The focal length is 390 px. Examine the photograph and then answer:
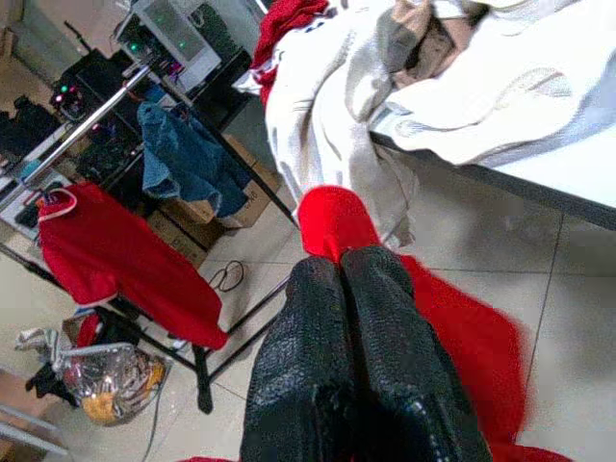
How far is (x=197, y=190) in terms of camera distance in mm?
1048

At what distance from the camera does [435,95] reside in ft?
0.991

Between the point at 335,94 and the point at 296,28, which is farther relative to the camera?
the point at 296,28

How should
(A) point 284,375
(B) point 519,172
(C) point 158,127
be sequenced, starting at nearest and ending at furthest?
(A) point 284,375, (B) point 519,172, (C) point 158,127

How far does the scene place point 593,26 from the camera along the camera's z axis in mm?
223

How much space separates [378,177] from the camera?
0.373 metres

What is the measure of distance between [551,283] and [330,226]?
976mm

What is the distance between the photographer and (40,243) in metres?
1.074

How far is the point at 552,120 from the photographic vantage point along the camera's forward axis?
20.7cm

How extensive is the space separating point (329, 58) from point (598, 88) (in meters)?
0.295

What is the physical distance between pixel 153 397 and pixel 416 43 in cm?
173.6

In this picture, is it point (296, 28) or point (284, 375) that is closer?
point (284, 375)

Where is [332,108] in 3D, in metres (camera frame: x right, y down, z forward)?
(0.024, -0.126, 0.403)

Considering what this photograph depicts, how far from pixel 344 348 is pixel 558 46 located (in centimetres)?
25.4

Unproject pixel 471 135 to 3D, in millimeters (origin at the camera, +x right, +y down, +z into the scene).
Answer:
(106, -61, 252)

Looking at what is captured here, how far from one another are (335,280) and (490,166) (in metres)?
0.193

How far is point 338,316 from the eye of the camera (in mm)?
67

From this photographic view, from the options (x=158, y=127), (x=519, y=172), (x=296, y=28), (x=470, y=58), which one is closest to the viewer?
(x=519, y=172)

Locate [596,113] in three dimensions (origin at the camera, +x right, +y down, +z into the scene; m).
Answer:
(0.151, -0.061, 0.202)

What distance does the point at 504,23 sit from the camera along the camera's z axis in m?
0.277

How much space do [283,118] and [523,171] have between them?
0.895ft

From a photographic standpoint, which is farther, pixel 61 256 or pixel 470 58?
pixel 61 256

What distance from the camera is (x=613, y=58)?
0.692 ft
